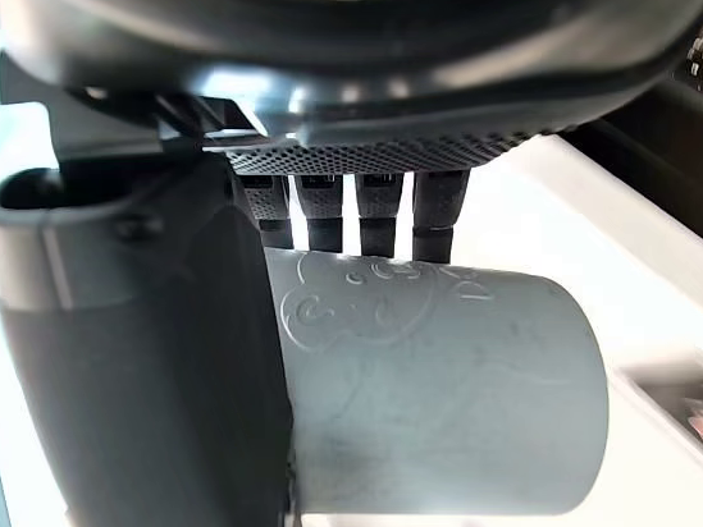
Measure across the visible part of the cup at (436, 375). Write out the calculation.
Physical span: about 6.3 cm
Edges: (435, 514), (438, 264)
Span in the image = sqrt((438 - 435)^2 + (514 - 264)^2) = 250 px
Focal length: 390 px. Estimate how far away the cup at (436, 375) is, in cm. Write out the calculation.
Depth = focal length * physical span / span in the image = 390 * 6.3 / 250 = 9.8 cm
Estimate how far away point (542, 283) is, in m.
0.11
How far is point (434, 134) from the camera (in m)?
0.06
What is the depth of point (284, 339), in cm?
9.0
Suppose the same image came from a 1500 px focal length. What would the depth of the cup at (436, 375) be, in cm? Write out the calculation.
Depth = focal length * physical span / span in the image = 1500 * 6.3 / 250 = 37.8 cm
